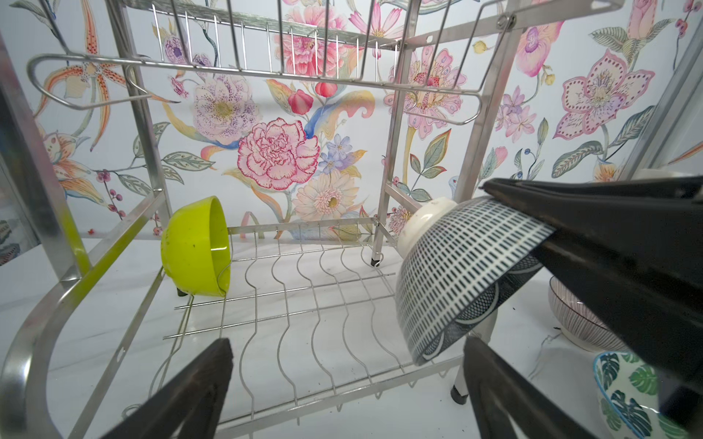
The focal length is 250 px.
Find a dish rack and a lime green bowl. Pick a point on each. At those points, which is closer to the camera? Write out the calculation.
Dish rack: pixel (79, 266), depth ≈ 16.1 cm
Lime green bowl: pixel (194, 240), depth ≈ 24.5 cm
Comparison: 16.1 < 24.5
Answer: dish rack
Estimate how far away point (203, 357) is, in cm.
8.1
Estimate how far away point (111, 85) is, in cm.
41.4
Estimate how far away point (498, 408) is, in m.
0.080
